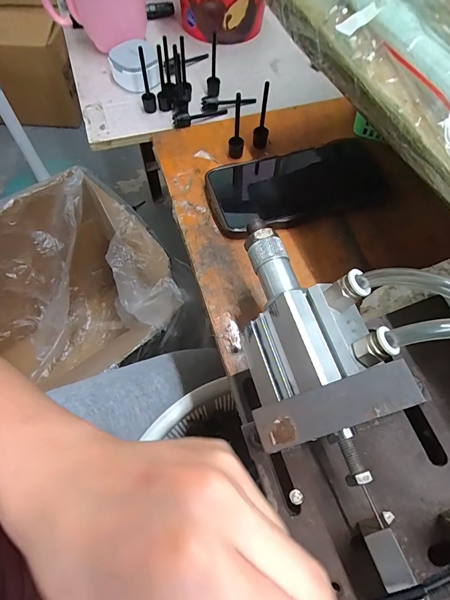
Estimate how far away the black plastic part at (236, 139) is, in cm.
32.9
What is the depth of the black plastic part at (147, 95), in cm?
36.2
